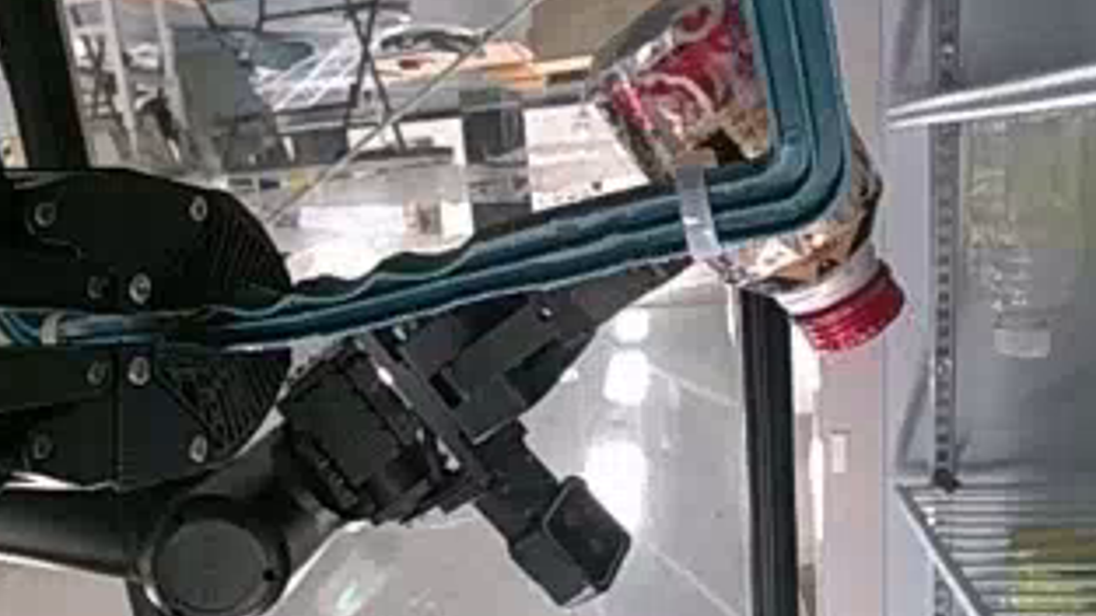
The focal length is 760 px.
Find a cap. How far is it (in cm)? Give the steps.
Pixel: (842, 327)
Endpoints: (813, 341), (899, 287)
Apparent size = sqrt((899 - 813)^2 + (341 - 287)^2) = 102 px
Actual size ≈ 3.4 cm
Distance = focal length * actual size / apparent size = 760 * 3.4 / 102 = 25.3 cm
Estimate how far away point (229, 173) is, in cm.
65.8
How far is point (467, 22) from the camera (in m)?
0.615
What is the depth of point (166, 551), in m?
0.390
